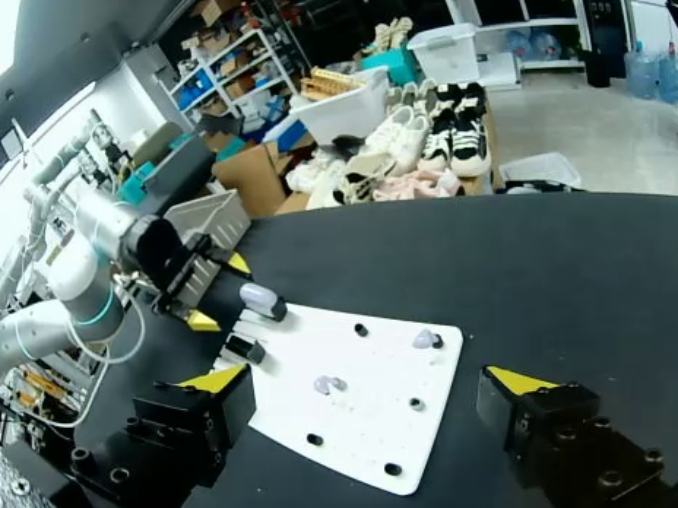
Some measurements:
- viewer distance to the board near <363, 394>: 0.261 m
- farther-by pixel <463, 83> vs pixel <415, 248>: 0.664 m
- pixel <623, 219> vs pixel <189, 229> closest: pixel <623, 219>
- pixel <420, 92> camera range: 1.113 m
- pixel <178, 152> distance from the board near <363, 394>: 1.493 m
